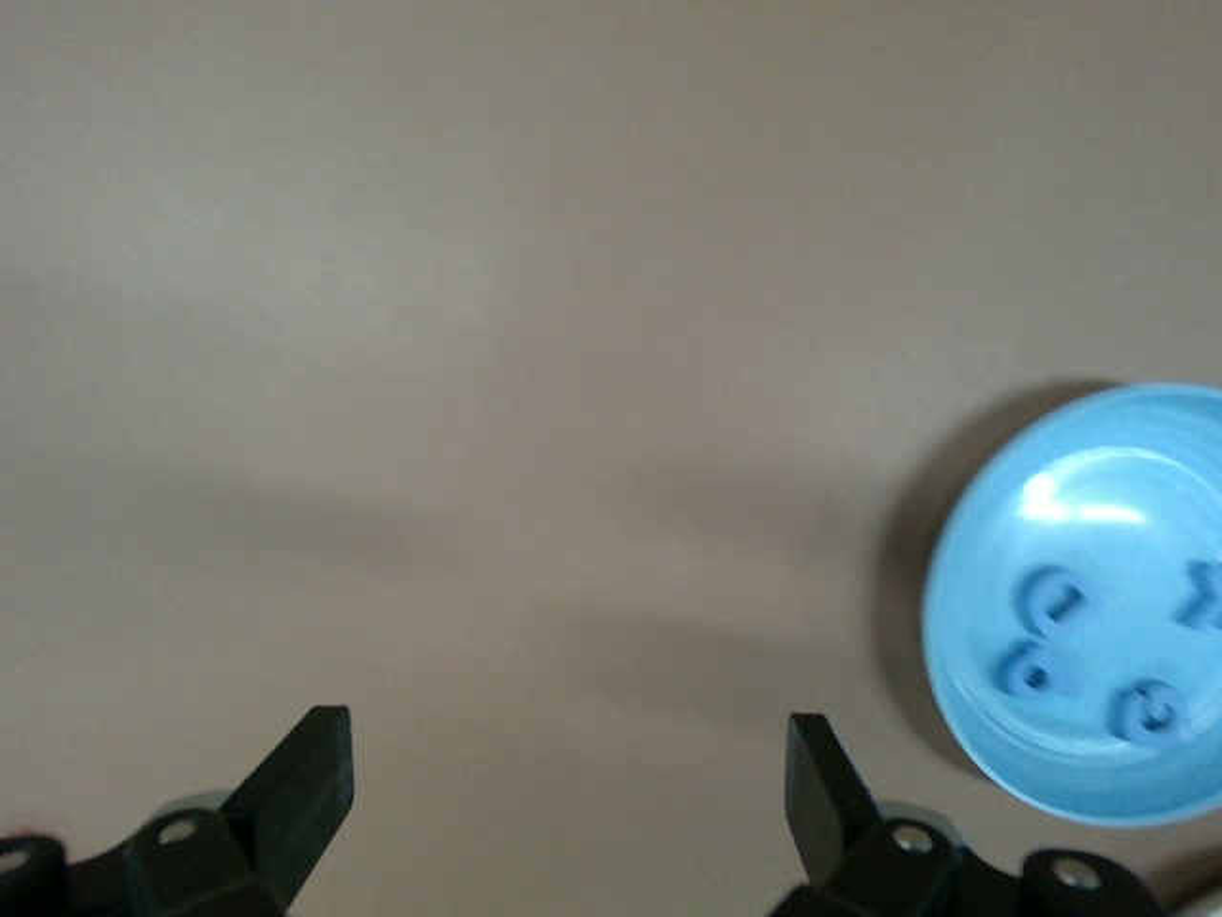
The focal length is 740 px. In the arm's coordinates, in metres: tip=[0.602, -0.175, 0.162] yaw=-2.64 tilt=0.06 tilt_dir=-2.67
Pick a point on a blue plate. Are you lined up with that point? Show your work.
Blue plate: pixel (1075, 587)
Spot straight below the gripper: (572, 573)
Error right in the picture: about 0.229 m
Error up in the picture: about -0.014 m
Picture right, in the arm's axes = (cos(yaw), sin(yaw)) = (cos(-2.64), sin(-2.64)) = (-0.877, -0.481)
Picture up, in the arm's axes = (-sin(yaw), cos(yaw)) = (0.481, -0.877)
Move = error right * picture right + error up * picture up = 0.229 * (-0.877, -0.481) + (-0.014) * (0.481, -0.877) = (-0.208, -0.098) m
Target = tip + move = (0.602, -0.175) + (-0.208, -0.098) = (0.394, -0.273) m
Distance to move = sqrt((-0.208)^2 + (-0.098)^2) = 0.230 m
Lined up (within 0.02 m)? 0.230 >= 0.02, so no
